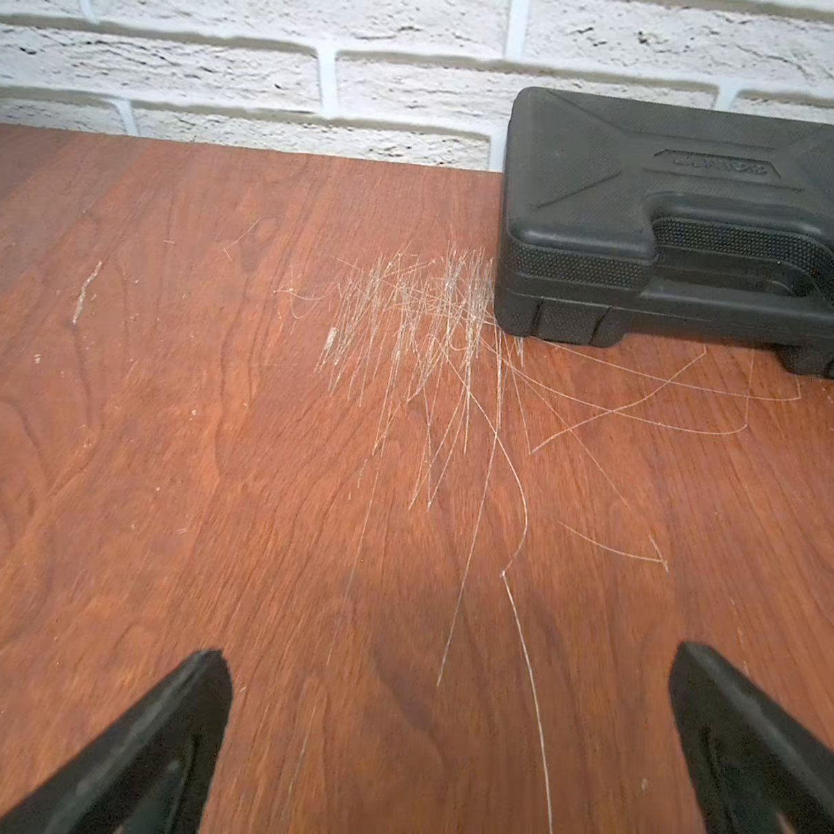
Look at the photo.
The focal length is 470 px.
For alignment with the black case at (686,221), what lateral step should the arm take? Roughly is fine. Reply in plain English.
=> Estimate: 0.12 m to the right.
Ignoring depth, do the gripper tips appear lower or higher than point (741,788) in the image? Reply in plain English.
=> In the image, the gripper tips appear higher than point (741,788).
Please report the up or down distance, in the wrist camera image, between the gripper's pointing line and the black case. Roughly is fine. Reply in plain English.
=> 0.06 m up in the wrist view.
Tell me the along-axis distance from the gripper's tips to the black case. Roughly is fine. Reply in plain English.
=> 0.21 m in the pointing direction.
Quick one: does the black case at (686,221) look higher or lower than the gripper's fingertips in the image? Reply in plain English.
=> The black case at (686,221) is higher in the image.
